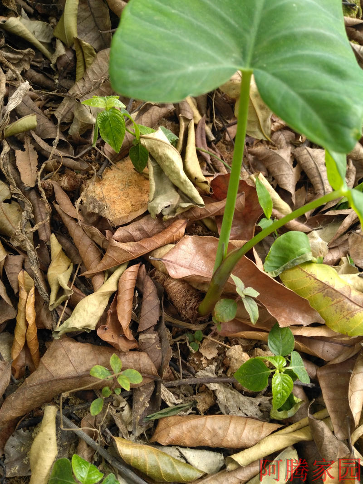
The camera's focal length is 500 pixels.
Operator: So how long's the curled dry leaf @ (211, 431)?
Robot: 0.107 m.
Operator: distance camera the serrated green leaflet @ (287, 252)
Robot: 0.439 m.
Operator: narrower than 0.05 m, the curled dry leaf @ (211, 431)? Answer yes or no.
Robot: Yes.
